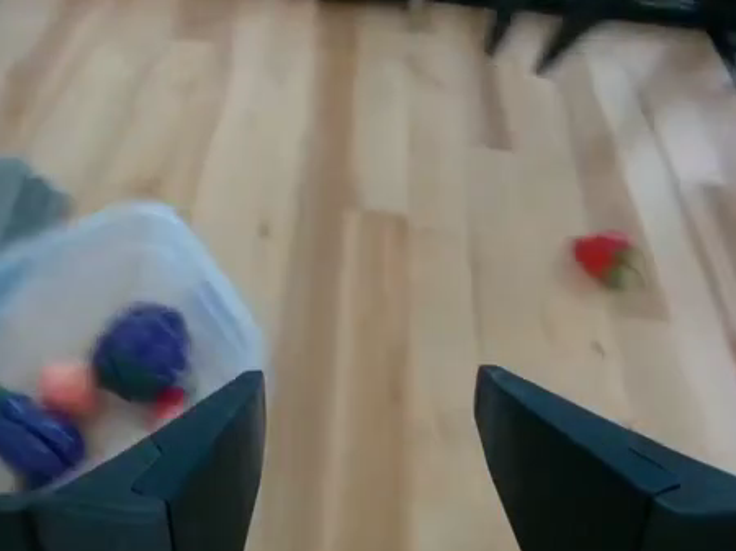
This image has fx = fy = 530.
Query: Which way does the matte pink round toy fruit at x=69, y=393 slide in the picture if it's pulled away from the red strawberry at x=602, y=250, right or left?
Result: Left.
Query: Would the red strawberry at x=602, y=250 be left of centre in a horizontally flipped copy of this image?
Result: Yes.
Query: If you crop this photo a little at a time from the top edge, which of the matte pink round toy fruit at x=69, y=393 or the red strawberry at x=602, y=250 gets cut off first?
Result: The red strawberry.
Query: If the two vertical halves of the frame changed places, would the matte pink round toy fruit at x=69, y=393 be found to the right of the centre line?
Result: Yes.
